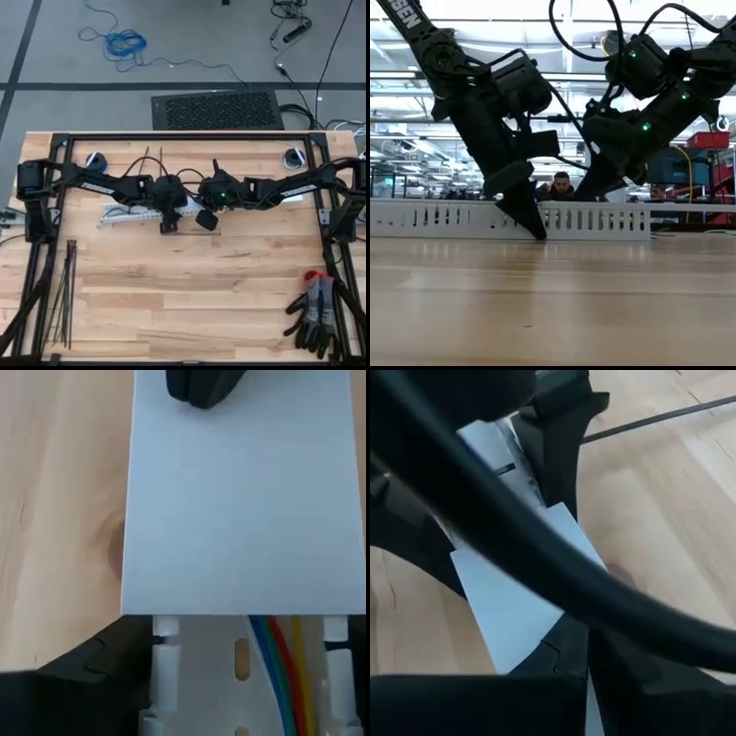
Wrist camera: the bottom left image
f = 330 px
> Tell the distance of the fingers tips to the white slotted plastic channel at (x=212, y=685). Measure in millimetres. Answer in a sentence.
I'd put it at 27 mm.
